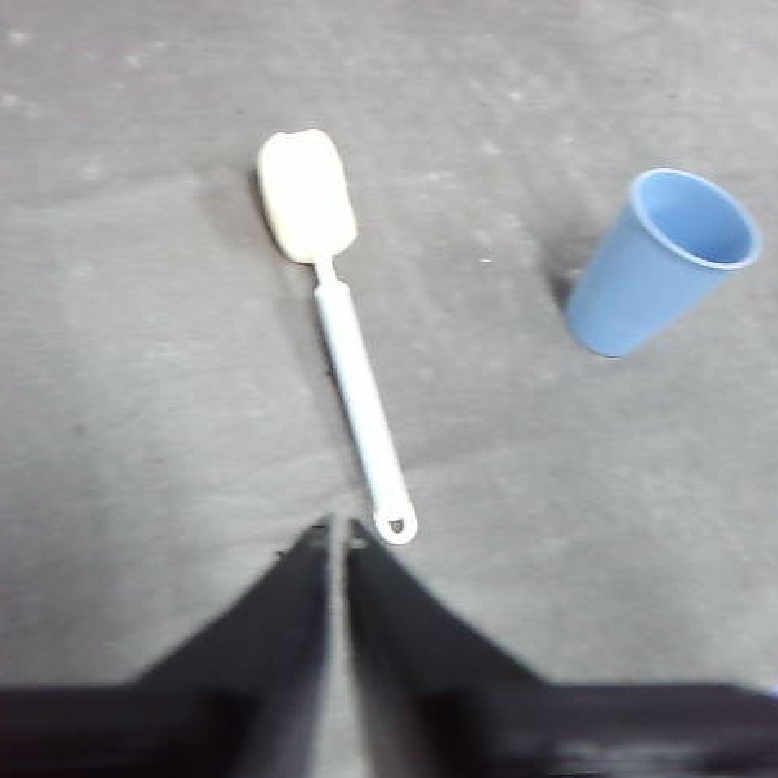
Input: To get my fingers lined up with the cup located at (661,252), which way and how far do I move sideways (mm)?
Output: Just about 189 millimetres to the right.
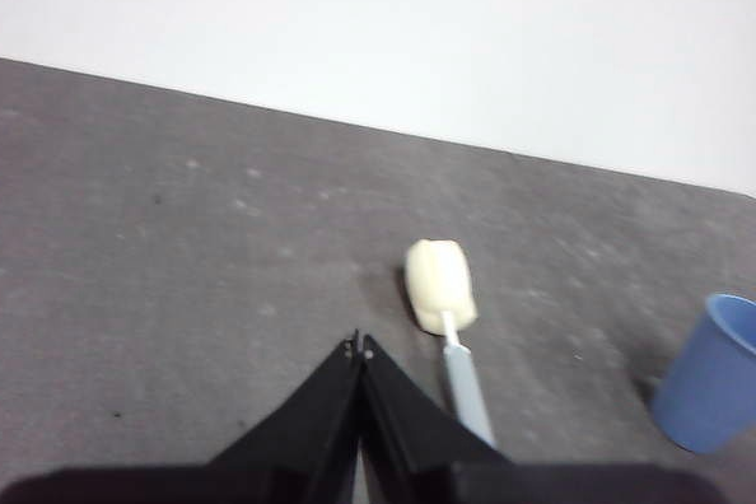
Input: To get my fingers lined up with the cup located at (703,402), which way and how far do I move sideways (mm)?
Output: Just about 258 millimetres to the right.
